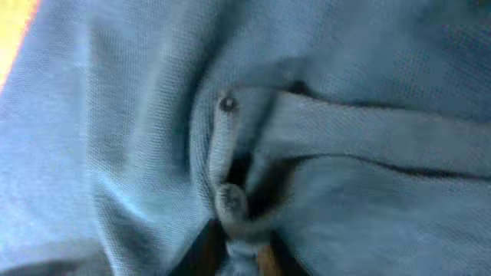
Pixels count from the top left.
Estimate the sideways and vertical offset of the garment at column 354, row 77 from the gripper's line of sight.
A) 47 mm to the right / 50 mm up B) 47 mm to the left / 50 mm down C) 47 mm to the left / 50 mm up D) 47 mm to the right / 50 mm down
A)
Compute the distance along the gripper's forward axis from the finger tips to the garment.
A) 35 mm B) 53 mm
A)
